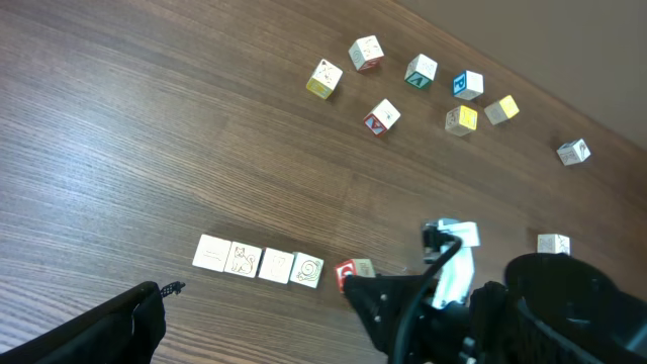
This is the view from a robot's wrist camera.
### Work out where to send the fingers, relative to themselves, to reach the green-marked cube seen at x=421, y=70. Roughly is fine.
Should be 0.13 metres right, 0.01 metres up and 0.39 metres forward.

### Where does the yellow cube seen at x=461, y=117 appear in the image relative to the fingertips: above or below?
The yellow cube seen at x=461, y=117 appears above the fingertips in the image.

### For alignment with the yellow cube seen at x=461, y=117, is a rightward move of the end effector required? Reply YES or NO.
YES

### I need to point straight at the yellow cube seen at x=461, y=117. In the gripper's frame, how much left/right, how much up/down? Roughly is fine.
To line the gripper up with the yellow cube seen at x=461, y=117 in its own frame, it should move 0.19 metres right and 0.05 metres down.

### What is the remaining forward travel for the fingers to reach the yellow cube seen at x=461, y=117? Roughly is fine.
0.38 metres.

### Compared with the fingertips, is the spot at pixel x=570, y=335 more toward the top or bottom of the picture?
The spot at pixel x=570, y=335 is closer to the bottom edge than the fingertips.

